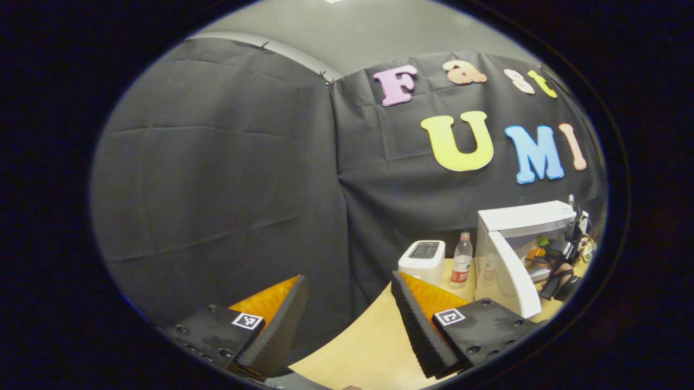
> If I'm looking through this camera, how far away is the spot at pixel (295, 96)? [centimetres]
around 77.3 centimeters
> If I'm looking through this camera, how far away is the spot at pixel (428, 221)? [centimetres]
around 75.1 centimeters
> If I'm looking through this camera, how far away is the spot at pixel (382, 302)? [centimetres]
around 49.8 centimeters
